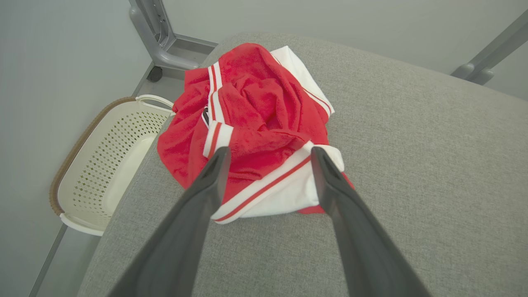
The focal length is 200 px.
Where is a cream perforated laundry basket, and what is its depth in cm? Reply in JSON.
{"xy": [102, 165], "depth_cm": 49.0}
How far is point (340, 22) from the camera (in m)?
0.556
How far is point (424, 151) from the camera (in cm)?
24.0
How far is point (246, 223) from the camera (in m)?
0.199
